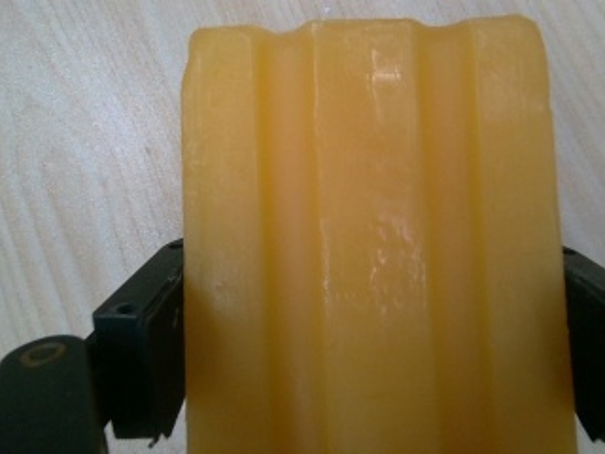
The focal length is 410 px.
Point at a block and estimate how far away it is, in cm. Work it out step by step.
Location: (377, 246)
Edges: (185, 244), (558, 234)
Size in the image = √((558 - 185)² + (244 - 234)²) = 373 px
Physical size ≈ 6.2 cm
Distance from the camera = focal length · physical size / size in the image = 410 · 6.2 / 373 = 6.8 cm
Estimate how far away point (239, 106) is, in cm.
8.1
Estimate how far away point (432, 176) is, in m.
0.080
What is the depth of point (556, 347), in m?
0.067
